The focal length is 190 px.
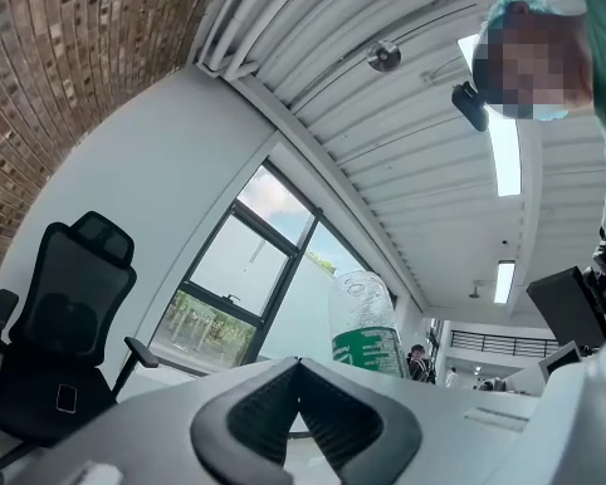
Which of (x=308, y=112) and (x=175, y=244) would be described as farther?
(x=308, y=112)

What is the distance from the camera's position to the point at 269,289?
1832 mm

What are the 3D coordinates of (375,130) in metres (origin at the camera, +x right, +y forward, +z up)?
(0.664, 1.616, 1.050)

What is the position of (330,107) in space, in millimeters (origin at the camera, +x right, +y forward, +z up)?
(254, 1607, 1257)

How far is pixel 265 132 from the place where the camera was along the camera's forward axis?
1690mm

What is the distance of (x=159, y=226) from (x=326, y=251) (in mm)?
1873

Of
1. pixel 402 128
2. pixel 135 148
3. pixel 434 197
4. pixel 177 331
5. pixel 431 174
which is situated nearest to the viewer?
pixel 135 148

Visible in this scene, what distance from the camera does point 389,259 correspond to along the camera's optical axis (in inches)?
111.75

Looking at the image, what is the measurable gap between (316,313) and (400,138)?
2.06m

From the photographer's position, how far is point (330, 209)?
230.9cm

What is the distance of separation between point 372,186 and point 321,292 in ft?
4.62

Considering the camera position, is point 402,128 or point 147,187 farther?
point 402,128

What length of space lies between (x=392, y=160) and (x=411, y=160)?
0.18 m

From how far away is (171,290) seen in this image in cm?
103.1

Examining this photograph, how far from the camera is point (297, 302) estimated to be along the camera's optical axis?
6.655 feet

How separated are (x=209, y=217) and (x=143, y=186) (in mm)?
486

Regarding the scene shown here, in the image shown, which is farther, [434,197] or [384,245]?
[384,245]

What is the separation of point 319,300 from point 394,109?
2113 mm

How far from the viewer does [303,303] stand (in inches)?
82.13

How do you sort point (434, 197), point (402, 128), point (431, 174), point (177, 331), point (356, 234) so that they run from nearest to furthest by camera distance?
point (177, 331) → point (402, 128) → point (431, 174) → point (434, 197) → point (356, 234)

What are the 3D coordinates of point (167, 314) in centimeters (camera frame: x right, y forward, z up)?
(-105.9, 121.9, -54.2)

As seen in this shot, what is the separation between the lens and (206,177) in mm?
1284

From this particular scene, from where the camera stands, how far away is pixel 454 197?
175.2 cm
